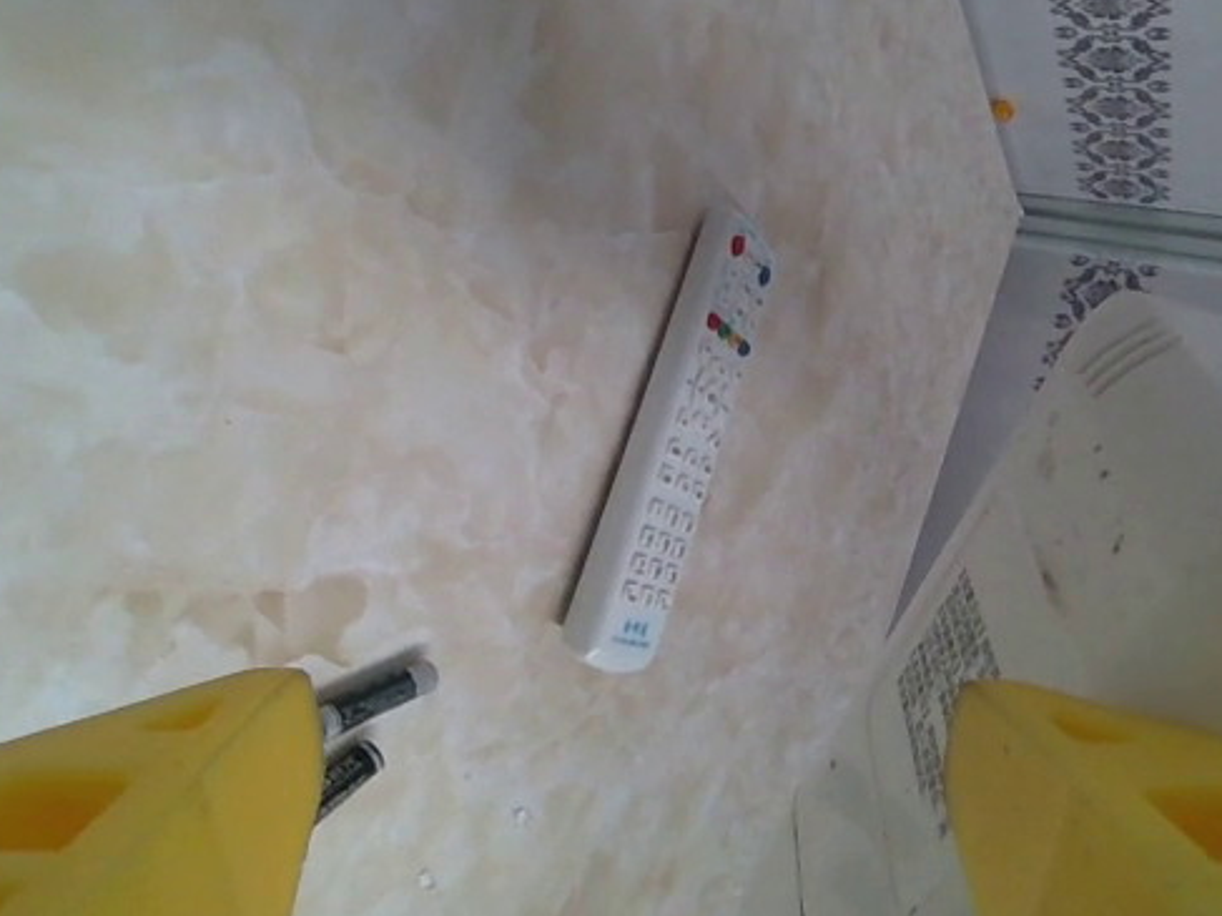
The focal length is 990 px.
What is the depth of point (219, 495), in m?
0.238
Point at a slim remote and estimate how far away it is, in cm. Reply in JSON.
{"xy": [671, 440], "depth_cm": 37.4}
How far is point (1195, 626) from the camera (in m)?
0.084
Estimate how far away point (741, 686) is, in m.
0.538
